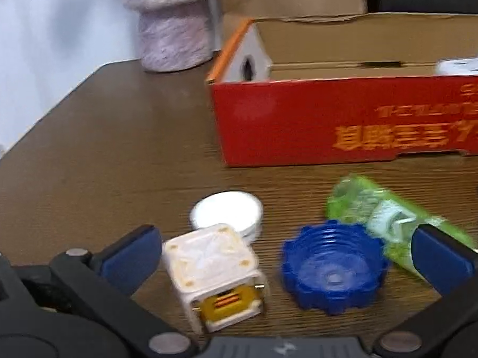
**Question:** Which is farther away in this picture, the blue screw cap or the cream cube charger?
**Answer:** The blue screw cap

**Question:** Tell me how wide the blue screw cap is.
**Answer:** Approximately 2.0 in

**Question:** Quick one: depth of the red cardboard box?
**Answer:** Approximately 10.6 in

